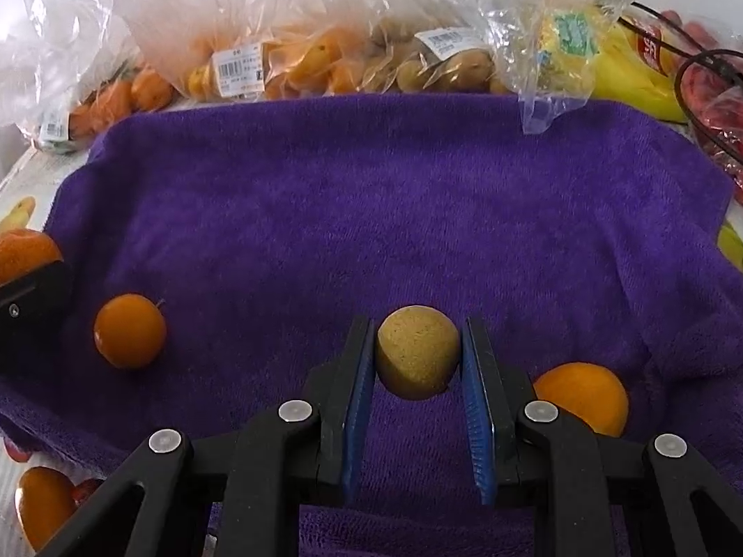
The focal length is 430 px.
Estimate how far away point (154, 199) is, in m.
0.236
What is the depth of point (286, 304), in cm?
17.8
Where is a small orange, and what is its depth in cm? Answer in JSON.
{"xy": [129, 330], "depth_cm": 14.5}
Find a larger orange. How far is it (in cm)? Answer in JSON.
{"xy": [584, 397], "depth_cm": 11.2}
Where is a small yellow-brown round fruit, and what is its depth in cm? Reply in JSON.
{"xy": [417, 349], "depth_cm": 10.6}
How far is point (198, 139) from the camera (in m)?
0.244
